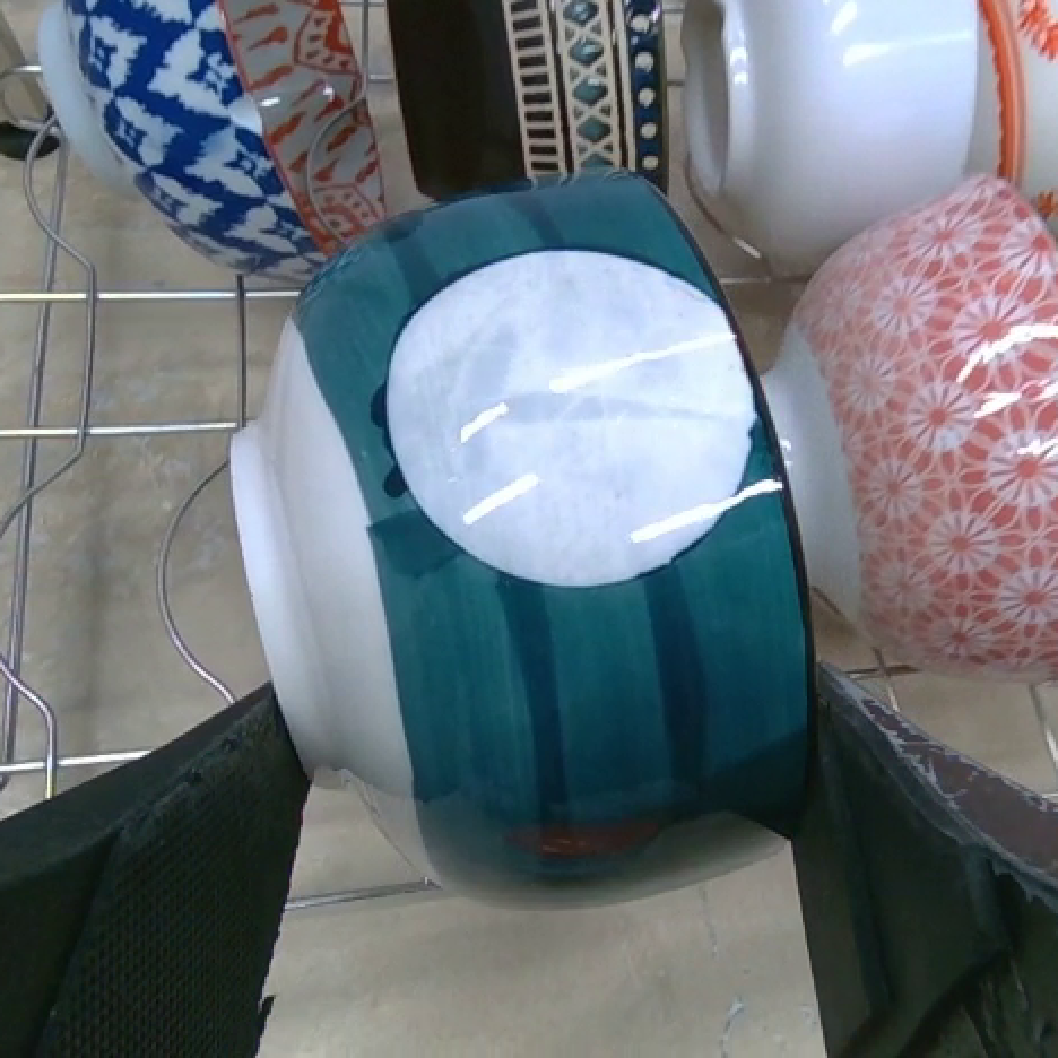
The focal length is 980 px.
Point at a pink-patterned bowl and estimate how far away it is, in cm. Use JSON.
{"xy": [939, 392], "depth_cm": 17.5}
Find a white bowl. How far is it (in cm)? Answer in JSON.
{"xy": [826, 53], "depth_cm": 22.7}
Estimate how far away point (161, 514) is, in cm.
28.1
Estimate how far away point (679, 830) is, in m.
0.11
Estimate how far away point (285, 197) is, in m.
0.21
